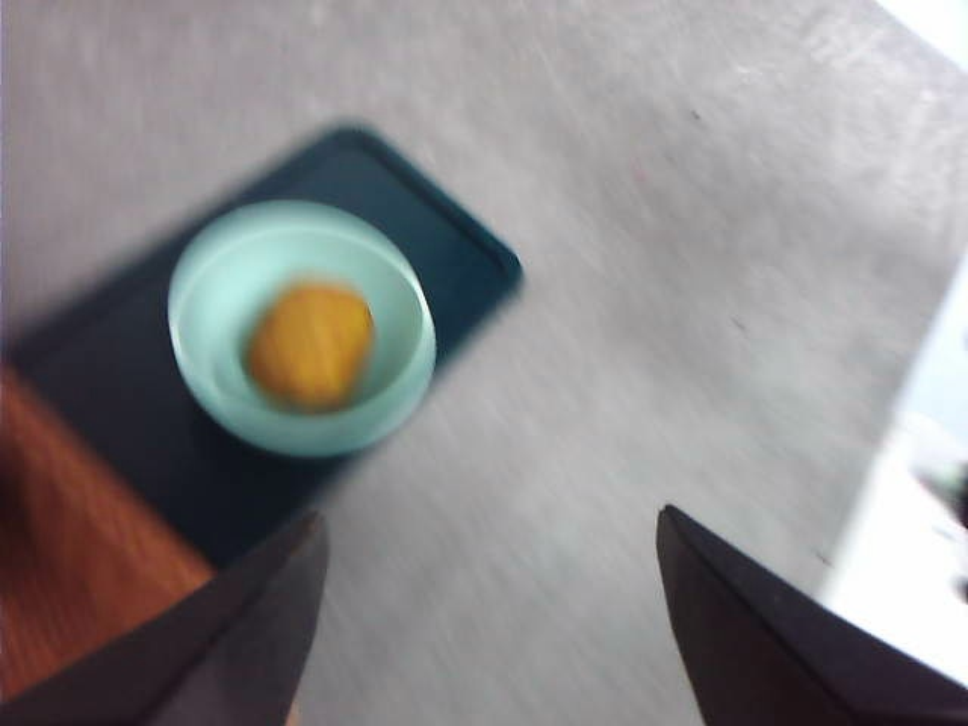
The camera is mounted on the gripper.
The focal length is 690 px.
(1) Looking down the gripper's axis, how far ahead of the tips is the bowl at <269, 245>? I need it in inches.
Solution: about 10.4 in
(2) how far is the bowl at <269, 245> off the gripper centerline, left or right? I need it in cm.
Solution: left by 12.2 cm
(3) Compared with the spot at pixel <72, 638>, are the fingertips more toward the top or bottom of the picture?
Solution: top
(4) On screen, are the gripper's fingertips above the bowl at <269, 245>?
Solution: no
